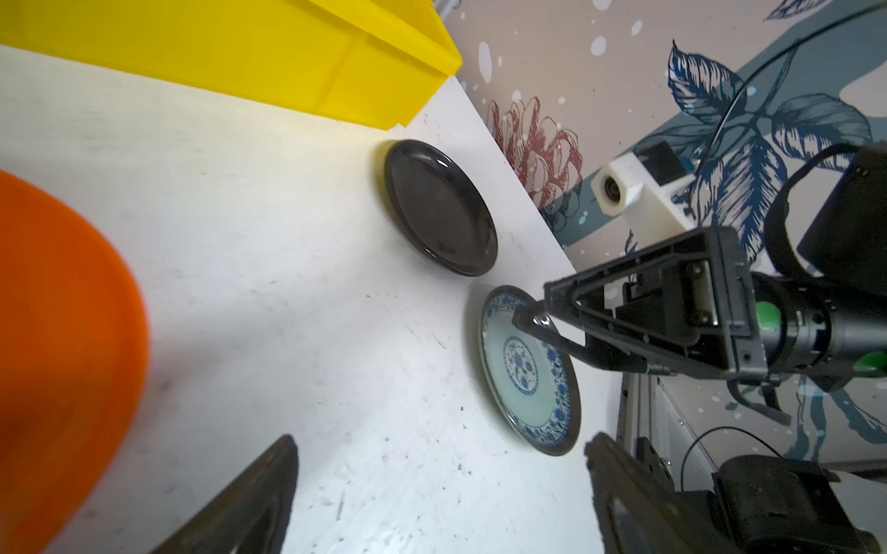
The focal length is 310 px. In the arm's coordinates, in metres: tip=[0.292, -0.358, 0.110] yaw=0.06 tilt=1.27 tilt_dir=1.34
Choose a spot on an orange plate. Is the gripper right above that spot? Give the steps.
Orange plate: at (72, 310)
Spot straight below the gripper: (310, 483)
Error right in the image ≈ -0.108 m
Error up in the image ≈ 0.042 m
Image right, in the arm's axes = (cos(yaw), sin(yaw)) = (cos(0.06), sin(0.06)) = (0.998, 0.060)
Image up, in the arm's axes = (-sin(yaw), cos(yaw)) = (-0.060, 0.998)
Move = error right · image right + error up · image up = -0.108 · (0.998, 0.060) + 0.042 · (-0.060, 0.998) = (-0.110, 0.035) m
Target = tip + move = (0.292, -0.358) + (-0.110, 0.035) = (0.182, -0.323) m
Distance to move = √((-0.110)² + 0.035²) = 0.115 m
Lined up (within 0.02 m)? 0.115 ≥ 0.02, so no
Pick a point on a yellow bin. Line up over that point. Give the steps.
Yellow bin: at (349, 60)
Spot straight below the gripper: (310, 483)
Error right in the image ≈ -0.063 m, ignoring height (the point only appears right of the landing spot because of the viewpoint)
Error up in the image ≈ 0.236 m
Image right, in the arm's axes = (cos(yaw), sin(yaw)) = (cos(0.06), sin(0.06)) = (0.998, 0.060)
Image up, in the arm's axes = (-sin(yaw), cos(yaw)) = (-0.060, 0.998)
Move = error right · image right + error up · image up = -0.063 · (0.998, 0.060) + 0.236 · (-0.060, 0.998) = (-0.077, 0.232) m
Target = tip + move = (0.292, -0.358) + (-0.077, 0.232) = (0.215, -0.126) m
Distance to move = √((-0.077)² + 0.232²) = 0.244 m
Lined up already (within 0.02 m)? 0.244 ≥ 0.02, so no
